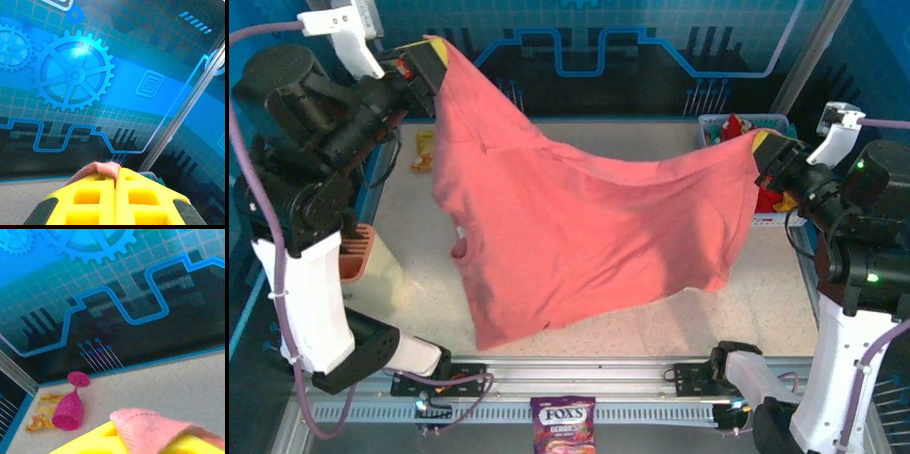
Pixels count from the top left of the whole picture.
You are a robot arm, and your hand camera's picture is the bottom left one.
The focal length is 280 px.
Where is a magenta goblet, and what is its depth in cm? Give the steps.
Pixel: (68, 406)
Endpoints: (63, 430), (84, 373)
Span in the image = √((84 − 63)² + (430 − 373)²) = 61 px
Real span ≈ 18.6 cm
Depth = focal length × real span ÷ span in the image = 280 × 18.6 ÷ 61 = 85.4 cm
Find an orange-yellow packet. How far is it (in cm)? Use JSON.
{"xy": [38, 422], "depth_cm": 88.2}
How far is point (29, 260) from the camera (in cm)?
72.4
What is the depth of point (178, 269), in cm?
65.7
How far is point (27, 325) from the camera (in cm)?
89.8
